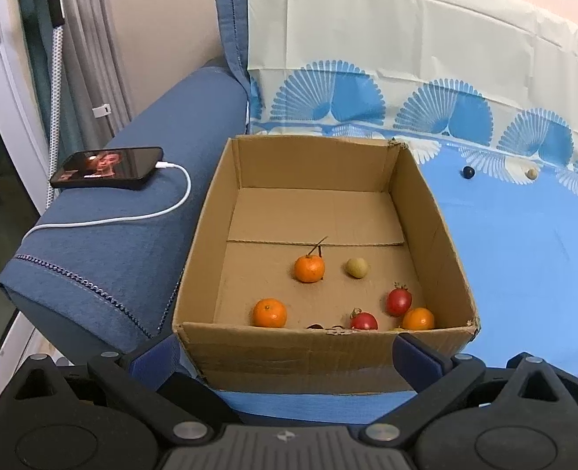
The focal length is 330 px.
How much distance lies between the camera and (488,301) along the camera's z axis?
422 mm

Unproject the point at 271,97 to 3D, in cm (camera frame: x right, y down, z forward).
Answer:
(-4.1, -33.0, 73.5)

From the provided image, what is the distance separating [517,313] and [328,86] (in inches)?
24.21

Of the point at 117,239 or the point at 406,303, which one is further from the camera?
the point at 406,303

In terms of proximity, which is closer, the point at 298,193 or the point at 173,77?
the point at 298,193

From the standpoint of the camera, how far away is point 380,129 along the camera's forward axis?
0.75m

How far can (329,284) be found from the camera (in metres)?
0.42

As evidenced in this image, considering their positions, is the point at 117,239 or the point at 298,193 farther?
the point at 298,193

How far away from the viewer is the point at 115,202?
0.35 metres

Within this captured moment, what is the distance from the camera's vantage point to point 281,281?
0.43 metres

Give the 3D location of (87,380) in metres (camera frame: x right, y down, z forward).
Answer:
(-0.061, 0.043, 0.078)

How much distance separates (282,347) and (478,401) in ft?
0.70

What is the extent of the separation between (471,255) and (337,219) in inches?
9.38

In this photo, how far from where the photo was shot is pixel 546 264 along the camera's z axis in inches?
18.30

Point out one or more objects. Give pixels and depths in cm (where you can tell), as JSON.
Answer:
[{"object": "phone", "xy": [107, 167], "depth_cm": 37.5}, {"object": "stem", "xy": [317, 246]}, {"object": "pale yellow-green fruit", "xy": [356, 267], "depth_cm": 42.2}, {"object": "open cardboard box", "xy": [315, 165], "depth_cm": 53.3}]

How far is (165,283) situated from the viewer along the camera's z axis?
366mm

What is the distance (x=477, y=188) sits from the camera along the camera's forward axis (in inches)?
24.25

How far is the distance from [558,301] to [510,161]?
1.419 ft
